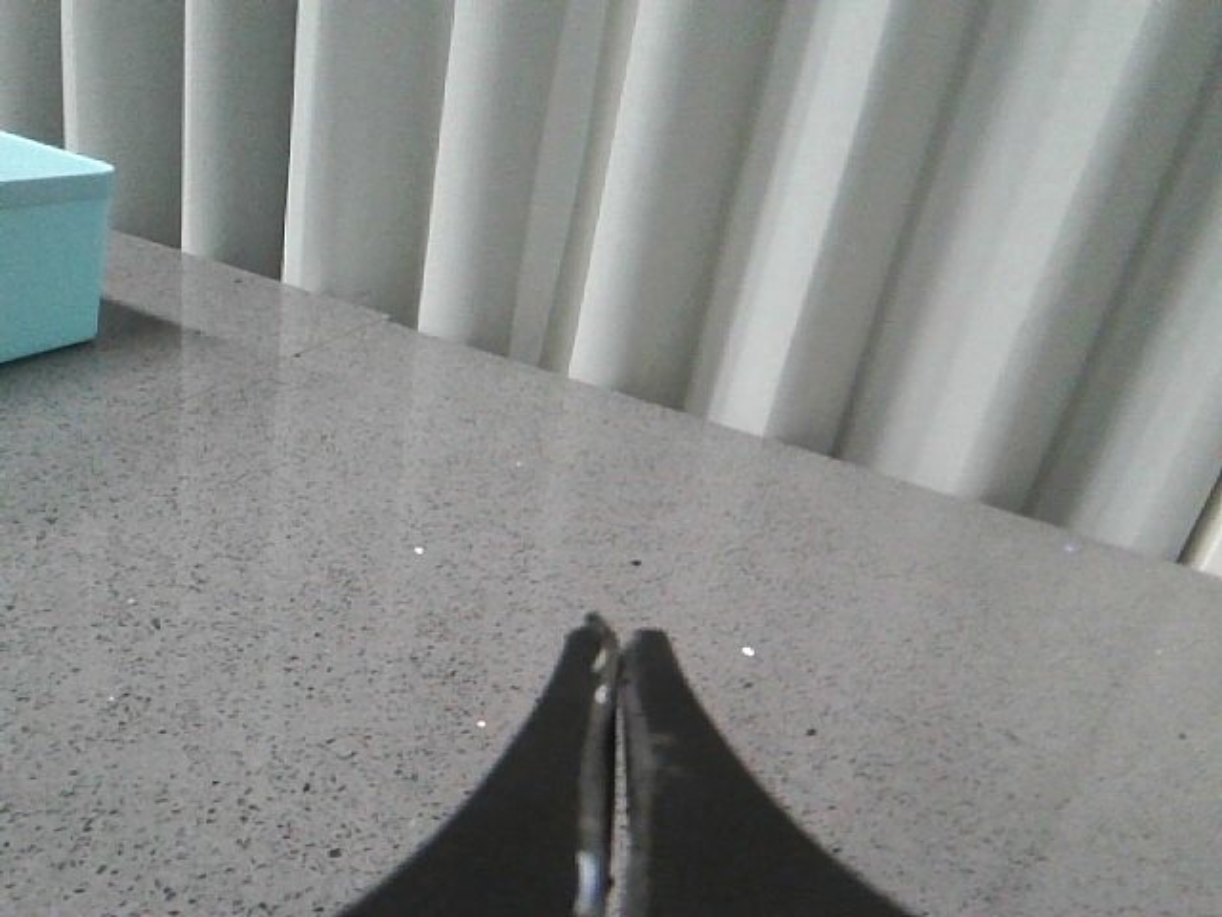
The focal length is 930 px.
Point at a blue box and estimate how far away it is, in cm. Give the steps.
Pixel: (52, 190)
Edges: (57, 149), (57, 346)
Span in pixels = 346 − 149 = 197 px
Physical span ≈ 11.3 cm
Distance from the camera = focal length × physical span ÷ span in pixels = 930 × 11.3 ÷ 197 = 53.3 cm
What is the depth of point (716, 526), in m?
0.508
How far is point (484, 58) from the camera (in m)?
0.619
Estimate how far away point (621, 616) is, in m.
0.412
